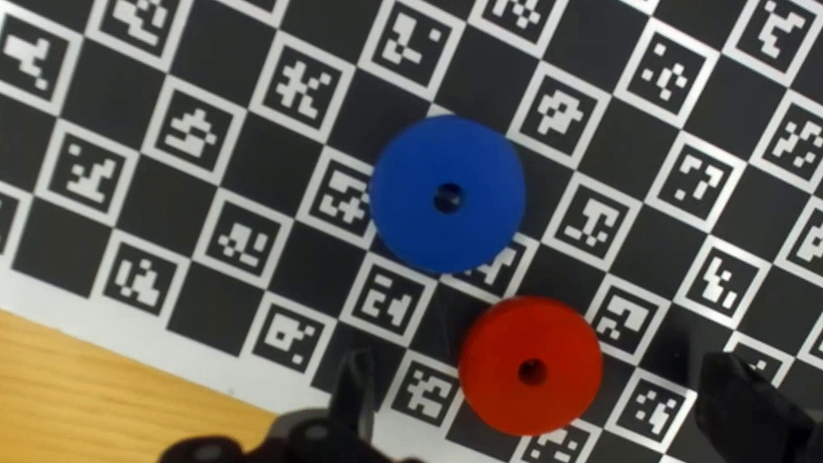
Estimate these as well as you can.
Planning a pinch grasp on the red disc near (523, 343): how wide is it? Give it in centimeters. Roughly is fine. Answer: 4 cm
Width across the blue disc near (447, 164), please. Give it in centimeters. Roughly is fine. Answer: 4 cm
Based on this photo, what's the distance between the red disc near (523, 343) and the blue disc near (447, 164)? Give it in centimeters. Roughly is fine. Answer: 5 cm
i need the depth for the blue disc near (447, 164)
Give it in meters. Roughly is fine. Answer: 0.14 m
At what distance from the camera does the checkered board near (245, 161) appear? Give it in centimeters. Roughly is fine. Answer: 15 cm
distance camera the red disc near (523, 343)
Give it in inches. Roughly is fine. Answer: 6 in
